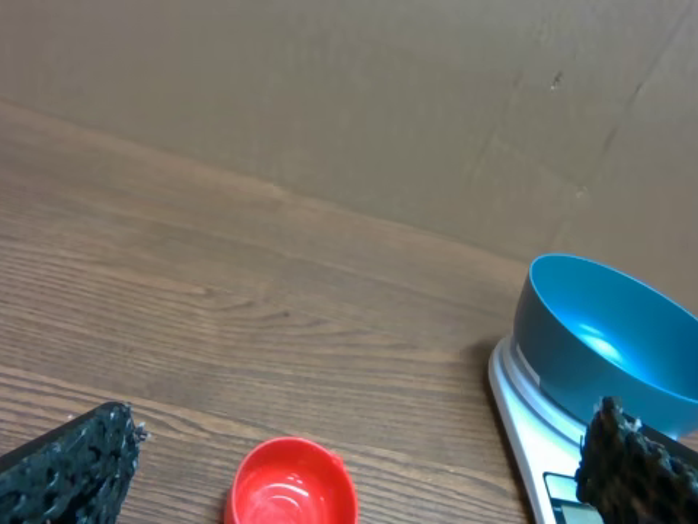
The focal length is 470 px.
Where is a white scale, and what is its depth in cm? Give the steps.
Position in the image: (546, 431)
Opposite edges: (511, 444), (577, 422)
Size in the image = √((577 - 511)² + (444 - 422)²) = 70 px
True size ≈ 5.0 cm
Distance = focal length × true size / size in the image = 470 × 5.0 / 70 = 33.6 cm
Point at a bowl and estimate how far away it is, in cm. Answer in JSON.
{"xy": [610, 339], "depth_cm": 42.7}
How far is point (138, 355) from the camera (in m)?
0.308
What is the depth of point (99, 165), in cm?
49.6
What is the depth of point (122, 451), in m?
0.091
